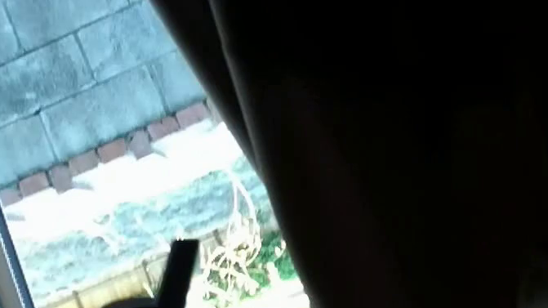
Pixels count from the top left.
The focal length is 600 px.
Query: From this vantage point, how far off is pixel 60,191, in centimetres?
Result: 208 cm.
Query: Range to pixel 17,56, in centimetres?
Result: 211 cm.
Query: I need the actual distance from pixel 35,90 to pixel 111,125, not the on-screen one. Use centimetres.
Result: 30 cm.
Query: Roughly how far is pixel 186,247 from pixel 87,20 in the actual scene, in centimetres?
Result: 215 cm.
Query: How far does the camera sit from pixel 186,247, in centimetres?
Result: 15 cm.
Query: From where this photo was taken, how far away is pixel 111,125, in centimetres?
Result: 207 cm.
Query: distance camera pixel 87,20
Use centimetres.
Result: 214 cm.
